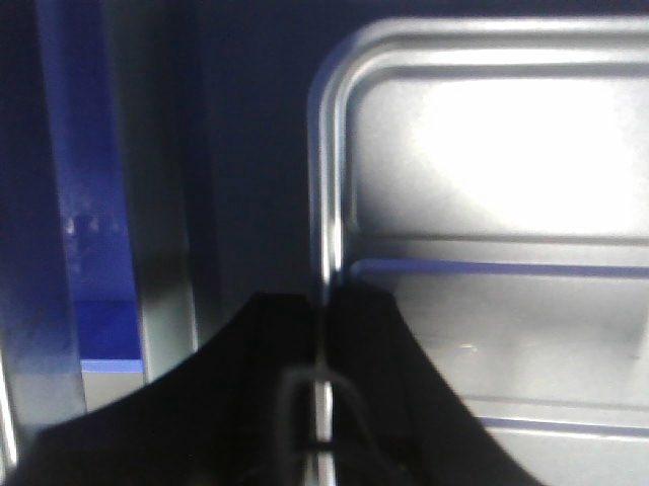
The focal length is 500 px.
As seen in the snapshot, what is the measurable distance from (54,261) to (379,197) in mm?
72

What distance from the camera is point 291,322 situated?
101mm

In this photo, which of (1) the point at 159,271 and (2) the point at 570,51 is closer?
(2) the point at 570,51

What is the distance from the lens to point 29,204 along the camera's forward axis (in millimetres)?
99

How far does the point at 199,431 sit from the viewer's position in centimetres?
6.3

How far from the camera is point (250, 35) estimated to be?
0.367ft

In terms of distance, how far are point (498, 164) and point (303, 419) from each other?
67 millimetres

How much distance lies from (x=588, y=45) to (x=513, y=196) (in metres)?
0.033

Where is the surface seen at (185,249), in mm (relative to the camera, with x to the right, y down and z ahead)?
(-33, 8, 130)

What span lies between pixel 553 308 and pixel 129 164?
0.335 feet

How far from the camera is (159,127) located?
0.377 feet

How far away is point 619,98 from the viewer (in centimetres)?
10.2

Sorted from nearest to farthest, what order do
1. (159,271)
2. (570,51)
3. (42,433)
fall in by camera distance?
(42,433), (570,51), (159,271)

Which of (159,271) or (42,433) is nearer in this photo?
(42,433)

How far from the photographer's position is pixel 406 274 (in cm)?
11.9

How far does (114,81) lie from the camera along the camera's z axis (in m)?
0.103

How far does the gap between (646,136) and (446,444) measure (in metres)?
0.079

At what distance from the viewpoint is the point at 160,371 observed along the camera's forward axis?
0.409 ft

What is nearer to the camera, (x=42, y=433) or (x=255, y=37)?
(x=42, y=433)

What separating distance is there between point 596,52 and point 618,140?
0.75 inches

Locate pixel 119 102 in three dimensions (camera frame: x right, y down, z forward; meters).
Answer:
(-0.040, -0.025, 0.105)

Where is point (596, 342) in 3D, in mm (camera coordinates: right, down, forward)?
(67, 29, 119)

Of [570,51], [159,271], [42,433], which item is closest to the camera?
[42,433]
